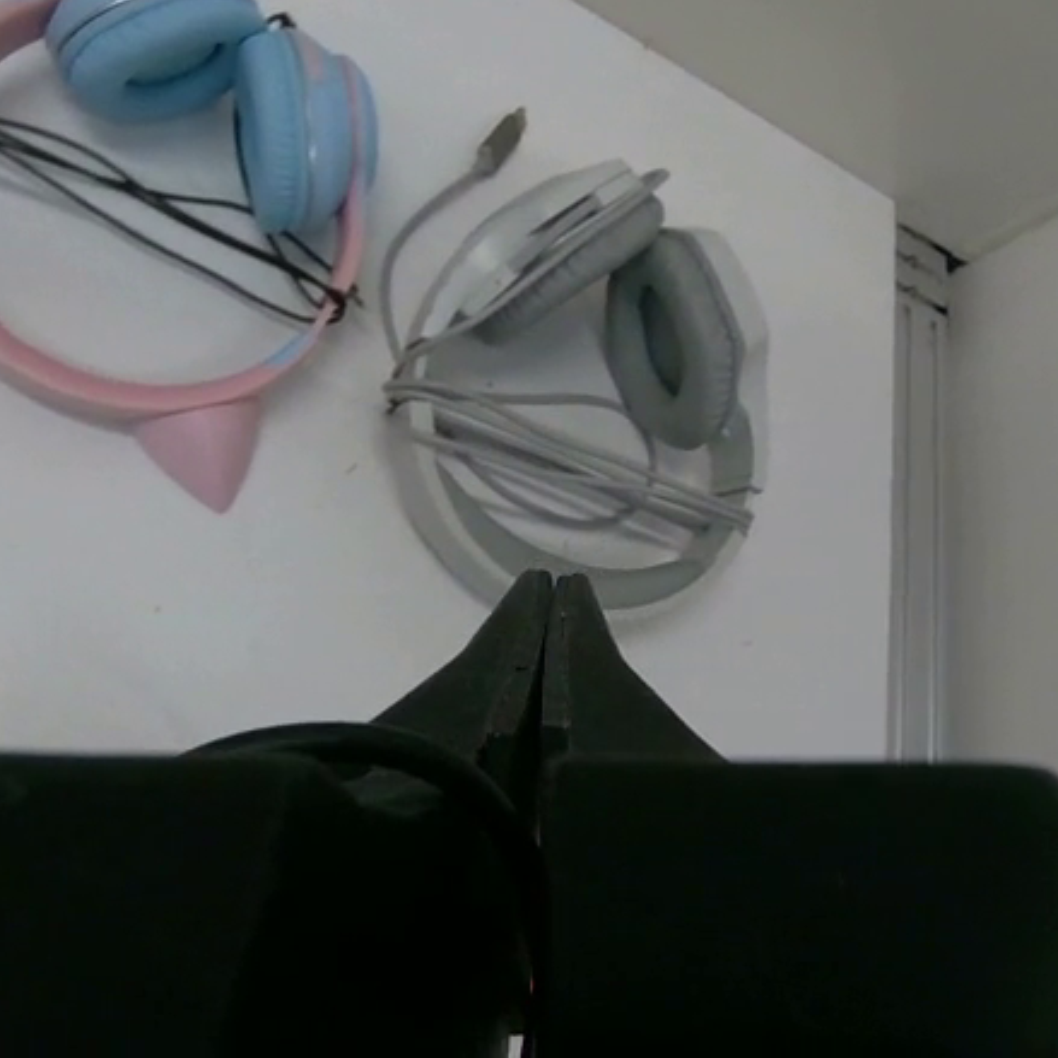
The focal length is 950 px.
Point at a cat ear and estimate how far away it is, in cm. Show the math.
Pixel: (201, 444)
Opposite edges: (196, 411), (215, 510)
Span in pixels = sqrt((215 - 196)^2 + (510 - 411)^2) = 101 px
True span ≈ 4.4 cm
Depth = focal length * true span / span in pixels = 950 * 4.4 / 101 = 41.4 cm
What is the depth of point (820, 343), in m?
0.636
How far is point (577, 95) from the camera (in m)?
0.581
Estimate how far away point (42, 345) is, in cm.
38.3
